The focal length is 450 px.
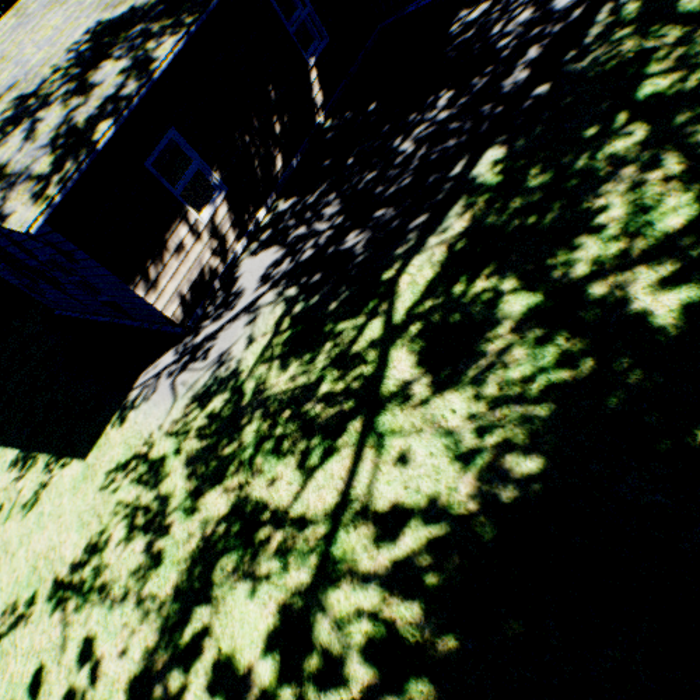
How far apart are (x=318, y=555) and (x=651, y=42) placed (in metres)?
8.16

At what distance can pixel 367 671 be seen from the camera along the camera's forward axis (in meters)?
3.99

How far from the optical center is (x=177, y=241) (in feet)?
30.3

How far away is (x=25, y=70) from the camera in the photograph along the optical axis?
8.94 m

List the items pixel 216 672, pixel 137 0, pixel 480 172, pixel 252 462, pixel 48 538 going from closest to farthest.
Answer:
pixel 216 672 < pixel 252 462 < pixel 480 172 < pixel 48 538 < pixel 137 0

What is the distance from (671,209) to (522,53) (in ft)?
16.4

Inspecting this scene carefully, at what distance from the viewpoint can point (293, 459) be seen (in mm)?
5976

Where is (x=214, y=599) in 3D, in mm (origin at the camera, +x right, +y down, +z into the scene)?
(-1711, 3172, 5333)

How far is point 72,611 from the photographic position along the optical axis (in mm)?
6648

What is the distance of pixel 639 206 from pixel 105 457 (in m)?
9.67

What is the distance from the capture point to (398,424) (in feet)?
17.7

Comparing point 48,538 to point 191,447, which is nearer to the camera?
point 191,447

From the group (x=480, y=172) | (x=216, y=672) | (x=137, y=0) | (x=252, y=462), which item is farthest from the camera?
(x=137, y=0)

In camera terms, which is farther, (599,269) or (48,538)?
(48,538)

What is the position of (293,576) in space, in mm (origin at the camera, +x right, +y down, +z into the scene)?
(-659, 2625, 4959)

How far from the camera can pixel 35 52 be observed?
364 inches

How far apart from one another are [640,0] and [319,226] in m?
5.91

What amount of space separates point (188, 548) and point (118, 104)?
22.8 feet

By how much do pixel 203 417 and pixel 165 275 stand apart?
3331mm

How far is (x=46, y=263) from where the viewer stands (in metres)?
10.1

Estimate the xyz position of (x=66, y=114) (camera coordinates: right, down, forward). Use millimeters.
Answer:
(-4787, -3944, 7538)

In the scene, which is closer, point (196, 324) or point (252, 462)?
point (252, 462)

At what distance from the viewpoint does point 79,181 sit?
25.6 ft
